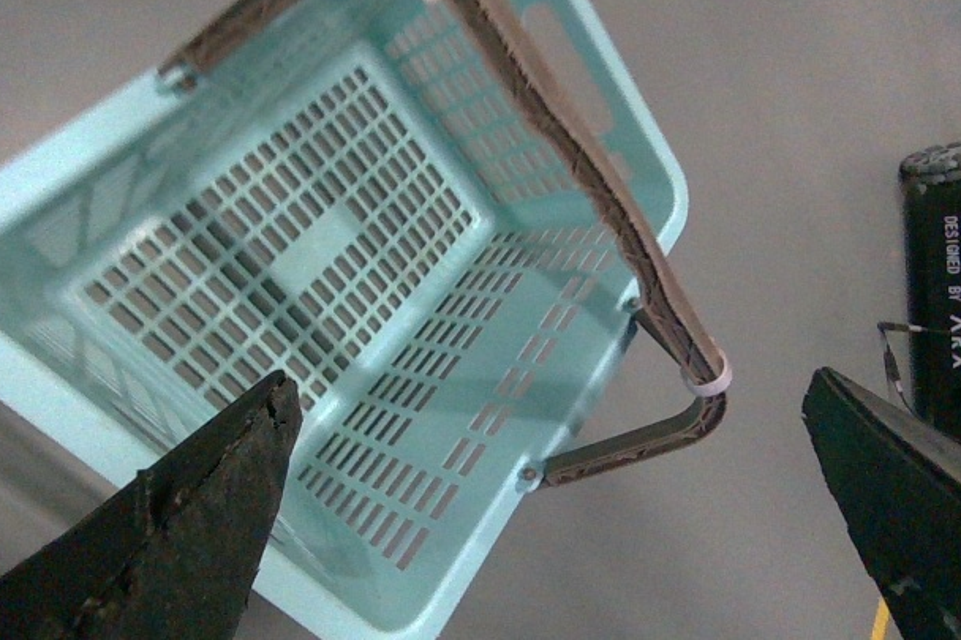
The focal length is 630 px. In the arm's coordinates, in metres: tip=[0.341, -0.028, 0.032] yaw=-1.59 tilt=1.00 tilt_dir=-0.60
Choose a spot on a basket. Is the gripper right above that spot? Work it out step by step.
Basket: pixel (648, 182)
Where the gripper would land: (127, 411)
Gap right in the picture ≈ 0.317 m
Gap up in the picture ≈ 0.184 m
Picture right, in the arm's axes = (cos(yaw), sin(yaw)) = (cos(-1.59), sin(-1.59)) = (-0.019, -1.000)
Picture up, in the arm's axes = (-sin(yaw), cos(yaw)) = (1.000, -0.019)
Move = gap right * picture right + gap up * picture up = 0.317 * (-0.019, -1.000) + 0.184 * (1.000, -0.019) = (0.178, -0.320) m
Goal = tip + move = (0.341, -0.028) + (0.178, -0.320) = (0.519, -0.348) m
Length of the move = sqrt(0.178^2 + (-0.320)^2) = 0.366 m
Lined up (within 0.02 m)? 0.366 >= 0.02, so no
